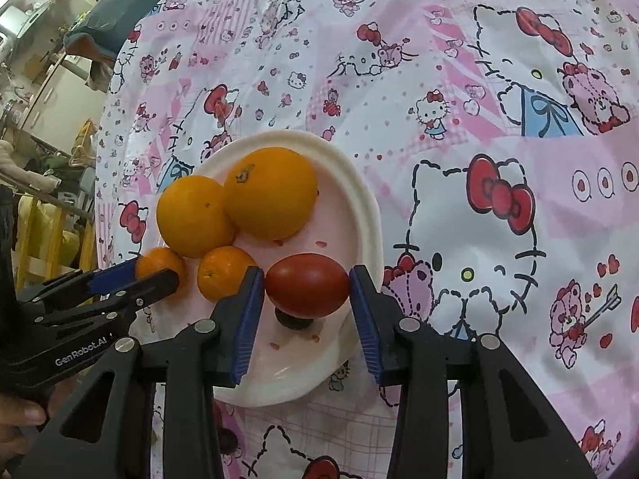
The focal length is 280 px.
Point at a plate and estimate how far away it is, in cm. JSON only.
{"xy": [290, 361], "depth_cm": 15.1}
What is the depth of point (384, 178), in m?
0.166
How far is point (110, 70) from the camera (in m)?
0.563
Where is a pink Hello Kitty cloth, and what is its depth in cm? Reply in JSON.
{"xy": [487, 60], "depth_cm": 14.8}
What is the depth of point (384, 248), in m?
0.153
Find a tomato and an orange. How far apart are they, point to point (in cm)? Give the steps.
Tomato: pixel (305, 285), depth ~ 10.9 cm
Orange: pixel (270, 189), depth ~ 15.8 cm
Difference in the image plane ~ 4.5 cm
Depth difference = 15.8 - 10.9 = 4.9 cm
Straight-line distance = sqrt(difference in the image plane**2 + depth difference**2) = sqrt(4.5**2 + 4.9**2) = 6.7 cm
